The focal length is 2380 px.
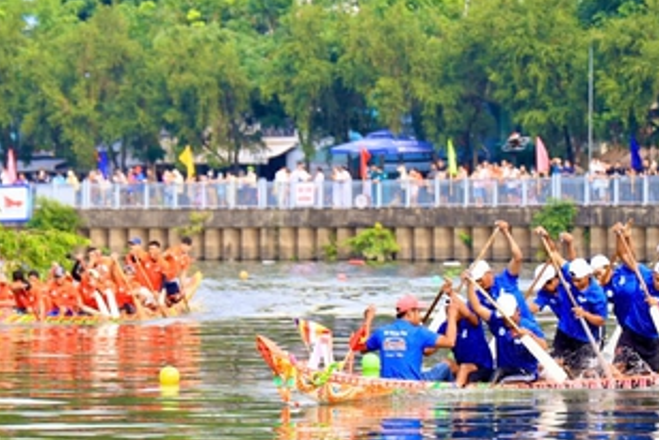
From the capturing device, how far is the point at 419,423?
21.8 metres

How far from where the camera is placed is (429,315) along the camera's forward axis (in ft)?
81.5

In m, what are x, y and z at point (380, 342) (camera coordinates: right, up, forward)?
(0.52, -1.24, 23.99)

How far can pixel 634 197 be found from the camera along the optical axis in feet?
219

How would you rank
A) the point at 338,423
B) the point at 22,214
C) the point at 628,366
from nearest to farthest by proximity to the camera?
1. the point at 338,423
2. the point at 628,366
3. the point at 22,214

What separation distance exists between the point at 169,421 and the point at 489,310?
357 cm

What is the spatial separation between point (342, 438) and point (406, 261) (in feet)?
167

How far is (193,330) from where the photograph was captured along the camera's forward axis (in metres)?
39.2

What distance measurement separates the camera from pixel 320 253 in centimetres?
7337

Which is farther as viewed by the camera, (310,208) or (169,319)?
(310,208)

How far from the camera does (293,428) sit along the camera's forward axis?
2160cm

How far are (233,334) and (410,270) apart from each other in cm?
2930

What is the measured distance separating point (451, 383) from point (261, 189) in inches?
1997

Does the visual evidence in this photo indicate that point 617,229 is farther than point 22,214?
No

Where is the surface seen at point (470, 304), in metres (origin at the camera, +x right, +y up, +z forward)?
(1.40, -0.84, 23.73)

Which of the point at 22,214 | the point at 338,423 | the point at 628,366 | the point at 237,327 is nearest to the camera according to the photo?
the point at 338,423

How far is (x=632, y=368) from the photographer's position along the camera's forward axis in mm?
25760

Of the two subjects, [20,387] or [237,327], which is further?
[237,327]

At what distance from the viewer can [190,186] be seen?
75.0 m

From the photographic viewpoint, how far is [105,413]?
23281mm

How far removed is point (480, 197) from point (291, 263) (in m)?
6.68

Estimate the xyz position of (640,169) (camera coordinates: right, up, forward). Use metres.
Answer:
(9.05, 1.46, 69.25)

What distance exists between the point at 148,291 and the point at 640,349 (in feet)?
57.3
